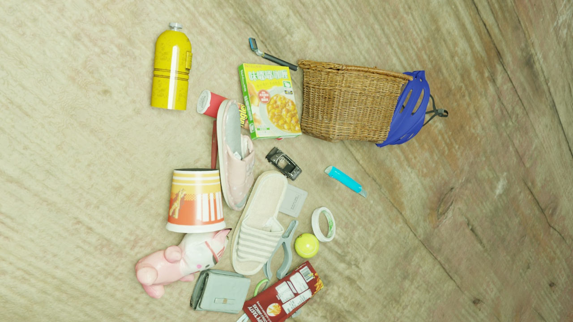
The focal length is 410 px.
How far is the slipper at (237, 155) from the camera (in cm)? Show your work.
Opposite edges: (233, 100), (240, 210)
Physical span across the view ≈ 24.1 cm
Span in pixels = sqrt((240 - 233)^2 + (210 - 100)^2) = 110 px
Distance from the camera = focal length * physical span / span in pixels = 410 * 24.1 / 110 = 89.8 cm
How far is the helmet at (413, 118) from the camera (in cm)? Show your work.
Opposite edges: (377, 146), (443, 109)
Physical span across the view ≈ 21.2 cm
Span in pixels = sqrt((443 - 377)^2 + (146 - 109)^2) = 76 px
Distance from the camera = focal length * physical span / span in pixels = 410 * 21.2 / 76 = 114.4 cm
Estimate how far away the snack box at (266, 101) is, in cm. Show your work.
Opposite edges: (262, 64), (276, 138)
Physical span across the view ≈ 17.2 cm
Span in pixels = sqrt((276 - 262)^2 + (138 - 64)^2) = 75 px
Distance from the camera = focal length * physical span / span in pixels = 410 * 17.2 / 75 = 94.0 cm
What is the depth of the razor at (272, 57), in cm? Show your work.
Opposite edges: (248, 39), (296, 70)
Physical span across the view ≈ 13.3 cm
Span in pixels = sqrt((296 - 248)^2 + (70 - 39)^2) = 57 px
Distance from the camera = focal length * physical span / span in pixels = 410 * 13.3 / 57 = 95.7 cm
